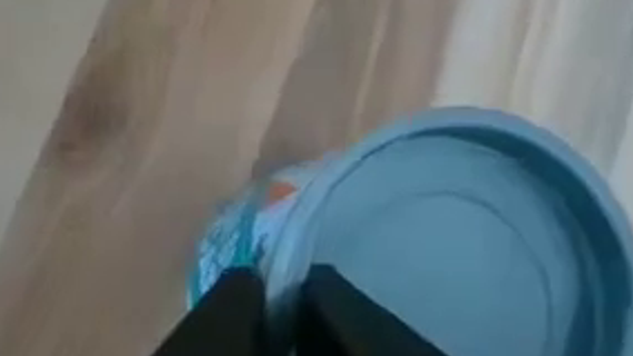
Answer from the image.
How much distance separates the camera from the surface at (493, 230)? I'd say 0.122 m.
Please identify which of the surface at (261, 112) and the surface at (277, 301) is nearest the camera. The surface at (277, 301) sits closer.
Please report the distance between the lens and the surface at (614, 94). 0.198 m.
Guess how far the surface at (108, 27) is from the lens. The camera is 0.151 m from the surface at (108, 27).
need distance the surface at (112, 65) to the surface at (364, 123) Close to 0.059 m.
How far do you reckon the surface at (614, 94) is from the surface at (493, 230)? About 0.094 m.
